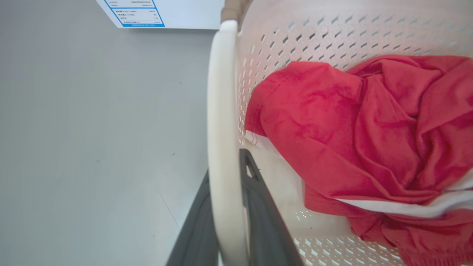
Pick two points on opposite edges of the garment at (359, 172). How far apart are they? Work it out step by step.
True size ≈ 16.8 cm
Endpoints: (359, 65), (359, 235)
Apparent size = 235 - 65 = 170 px
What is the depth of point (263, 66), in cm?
16.7
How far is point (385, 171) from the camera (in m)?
0.15
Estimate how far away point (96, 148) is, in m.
0.24
